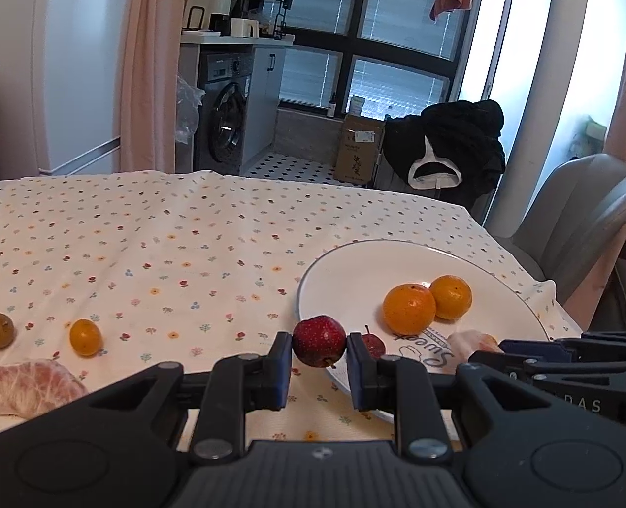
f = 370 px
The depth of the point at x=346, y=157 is 2432 millimeters.
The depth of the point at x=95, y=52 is 765 millimeters.
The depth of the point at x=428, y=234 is 444 millimeters.
